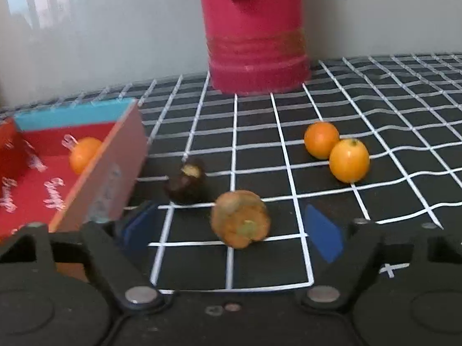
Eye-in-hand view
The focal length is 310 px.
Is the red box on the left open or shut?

The red box is open.

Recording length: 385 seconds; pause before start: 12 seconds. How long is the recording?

The recording is 385 seconds long.

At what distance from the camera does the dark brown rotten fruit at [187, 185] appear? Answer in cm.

around 21.4 cm

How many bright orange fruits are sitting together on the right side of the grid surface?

Two

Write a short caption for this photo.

A gripper reaches towards a brownish round object on a black and white grid surface, with bright fruit nearby.

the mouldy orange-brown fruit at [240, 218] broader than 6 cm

nope

